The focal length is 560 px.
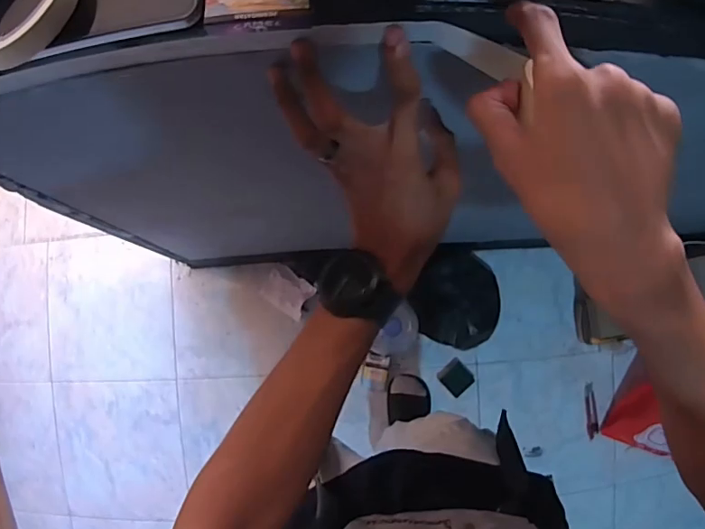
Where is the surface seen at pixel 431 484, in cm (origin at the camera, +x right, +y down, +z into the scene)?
(7.2, 20.9, 49.7)

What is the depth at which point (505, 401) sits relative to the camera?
1370 millimetres

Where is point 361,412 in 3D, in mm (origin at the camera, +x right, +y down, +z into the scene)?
(19, 373, 1377)

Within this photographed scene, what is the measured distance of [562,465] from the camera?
1.367 m

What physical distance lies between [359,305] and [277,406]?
90mm

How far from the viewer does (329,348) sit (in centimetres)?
39.1

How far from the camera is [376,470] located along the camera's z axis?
53.7 cm

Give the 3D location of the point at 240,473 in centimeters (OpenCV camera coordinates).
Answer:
(-7.4, 13.5, 34.1)

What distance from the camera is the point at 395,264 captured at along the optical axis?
40.0 cm

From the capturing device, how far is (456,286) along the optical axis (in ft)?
4.294

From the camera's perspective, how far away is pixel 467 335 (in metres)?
1.347

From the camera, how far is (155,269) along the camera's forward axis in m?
1.453

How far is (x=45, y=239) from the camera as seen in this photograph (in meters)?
1.441

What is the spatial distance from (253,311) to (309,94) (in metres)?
1.122
